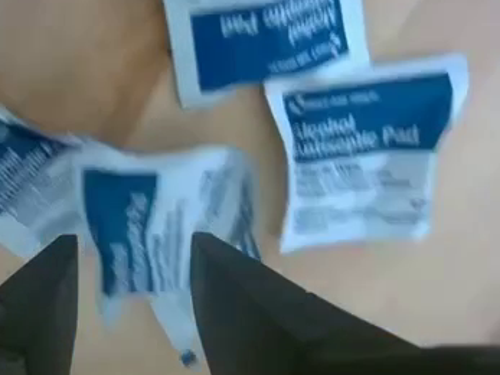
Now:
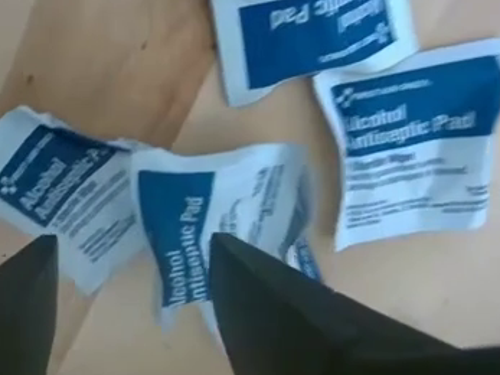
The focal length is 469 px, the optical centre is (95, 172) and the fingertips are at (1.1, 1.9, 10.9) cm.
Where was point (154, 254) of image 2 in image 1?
[97, 247]
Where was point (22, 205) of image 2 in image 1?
out of view
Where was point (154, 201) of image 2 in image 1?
[99, 198]
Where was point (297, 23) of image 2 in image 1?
[248, 32]
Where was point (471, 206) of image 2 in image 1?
[414, 217]
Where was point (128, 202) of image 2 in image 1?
[74, 197]
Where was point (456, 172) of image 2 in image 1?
[400, 184]
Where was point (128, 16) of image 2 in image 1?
[85, 16]
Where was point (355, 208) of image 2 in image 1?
[302, 212]
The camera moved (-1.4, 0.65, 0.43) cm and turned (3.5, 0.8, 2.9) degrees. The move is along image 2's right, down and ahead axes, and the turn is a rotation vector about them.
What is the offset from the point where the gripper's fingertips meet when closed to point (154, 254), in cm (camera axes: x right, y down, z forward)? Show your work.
In image 1: (97, 247)
Lens distortion: small
Corrected for the turn = (97, 247) rotated by (-3.5, -0.8, -2.9) degrees = (95, 277)
Shift in x = 95 - 154 = -59 px
Pixels from centre = 95 - 95 = 0 px
Depth = (focal length × move right - pixels from centre × move ahead) / shift = (469 × (-1.4) - 0 × 0.43) / (-59) = (-656.6 - 0) / (-59) = -656.6 / (-59) = 11.1 cm
Right of the camera = (x - centre x) × depth / focal length = (154 - 95) × 11.1 / 469 = 1.4 cm
Down from the camera = (y - centre y) × depth / focal length = (254 - 172) × 11.1 / 469 = 1.9 cm
From the fingertips = (right, down, depth) - fingertips = (1.4, 1.9, 11.1) - (1.1, 1.9, 10.9) = (0.3, 0.0, 0.2) cm
If I closed now, would that point be between the fingertips? yes
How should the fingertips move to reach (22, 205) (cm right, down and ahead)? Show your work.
In image 1: out of view, so can't triangulate
Estimated depth ≈ 11.8 cm
Right of the camera = (x - centre x) × depth / focal length = (22 - 95) × 11.8 / 469 = -1.8 cm
Down from the camera = (y - centre y) × depth / focal length = (205 - 172) × 11.8 / 469 = 0.8 cm
From the fingertips = (right, down, depth) - fingertips = (-1.8, 0.8, 11.8) - (1.1, 1.9, 10.9) = (-2.9, -1.1, 0.9) cm
If I closed now, would that point be between the fingertips? maybe
